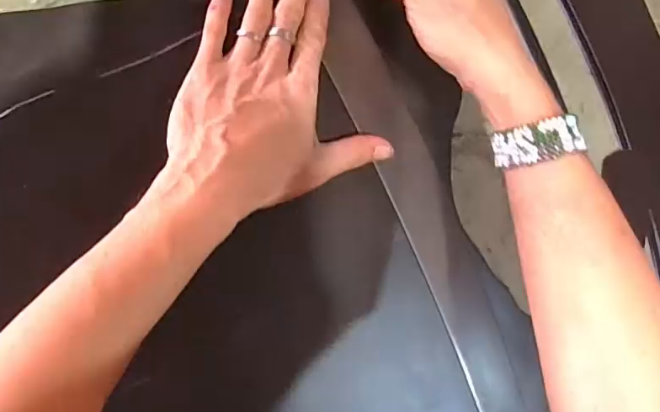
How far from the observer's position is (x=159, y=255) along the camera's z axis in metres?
0.264

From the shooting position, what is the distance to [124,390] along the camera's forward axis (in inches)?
13.14

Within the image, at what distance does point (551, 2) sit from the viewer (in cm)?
46.5

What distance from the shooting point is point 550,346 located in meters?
0.256

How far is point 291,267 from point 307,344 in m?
0.060

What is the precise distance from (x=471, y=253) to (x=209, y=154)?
0.229 meters

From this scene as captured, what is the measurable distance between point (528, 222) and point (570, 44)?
0.300m

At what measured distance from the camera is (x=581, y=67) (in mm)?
473

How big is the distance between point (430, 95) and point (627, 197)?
85.1 centimetres

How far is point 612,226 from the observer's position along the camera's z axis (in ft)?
0.771

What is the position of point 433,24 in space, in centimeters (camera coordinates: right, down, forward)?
(6.3, -11.0, 29.6)

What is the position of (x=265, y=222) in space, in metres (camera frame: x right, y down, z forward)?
(-0.045, 0.011, 0.358)

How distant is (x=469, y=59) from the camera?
0.290 metres

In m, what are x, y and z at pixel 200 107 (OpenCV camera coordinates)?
(-0.080, -0.064, 0.316)

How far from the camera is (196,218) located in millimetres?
284

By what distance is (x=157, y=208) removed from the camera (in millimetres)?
280
